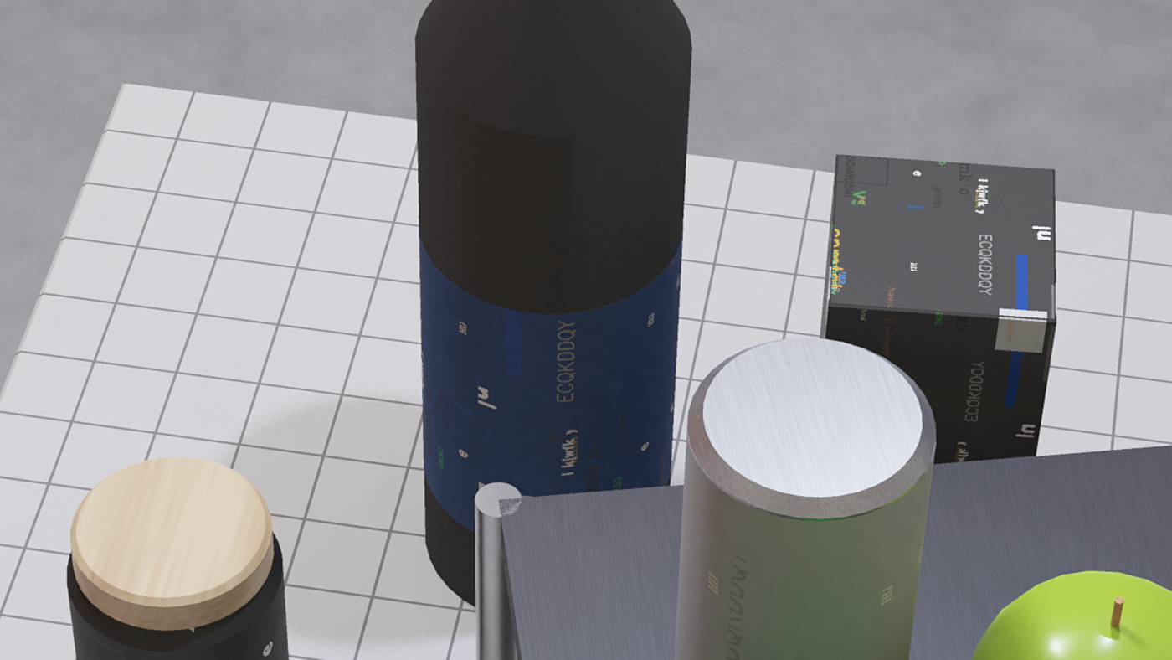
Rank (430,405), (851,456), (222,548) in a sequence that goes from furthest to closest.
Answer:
1. (430,405)
2. (222,548)
3. (851,456)

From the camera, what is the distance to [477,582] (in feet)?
3.688

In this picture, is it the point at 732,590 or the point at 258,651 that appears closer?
the point at 732,590

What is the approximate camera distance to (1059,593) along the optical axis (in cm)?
99.4

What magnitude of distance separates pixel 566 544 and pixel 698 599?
109mm

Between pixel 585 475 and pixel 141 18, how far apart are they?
1356 mm

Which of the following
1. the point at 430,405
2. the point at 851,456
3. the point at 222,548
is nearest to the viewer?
the point at 851,456

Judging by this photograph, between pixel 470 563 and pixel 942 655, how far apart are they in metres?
0.258

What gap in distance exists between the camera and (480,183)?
1.143 meters

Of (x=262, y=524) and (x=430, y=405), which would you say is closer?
(x=262, y=524)

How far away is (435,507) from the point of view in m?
1.277

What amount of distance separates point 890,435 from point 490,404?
0.280 metres

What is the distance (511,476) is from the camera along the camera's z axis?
123.3 cm

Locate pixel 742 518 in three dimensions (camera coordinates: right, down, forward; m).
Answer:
(0.041, 0.049, 0.948)

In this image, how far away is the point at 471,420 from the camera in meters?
1.223

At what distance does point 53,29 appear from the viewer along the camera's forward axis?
251.5cm

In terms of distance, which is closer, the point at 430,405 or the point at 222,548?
the point at 222,548

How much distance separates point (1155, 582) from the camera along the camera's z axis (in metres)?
1.083

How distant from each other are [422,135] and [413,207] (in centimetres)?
27.7

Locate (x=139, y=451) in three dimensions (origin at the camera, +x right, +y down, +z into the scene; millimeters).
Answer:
(-165, 45, 1341)

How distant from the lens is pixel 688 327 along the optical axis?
139.2 centimetres

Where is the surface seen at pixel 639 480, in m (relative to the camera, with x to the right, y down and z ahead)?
(0.019, 0.052, 1.252)

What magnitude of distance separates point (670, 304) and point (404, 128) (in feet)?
0.949
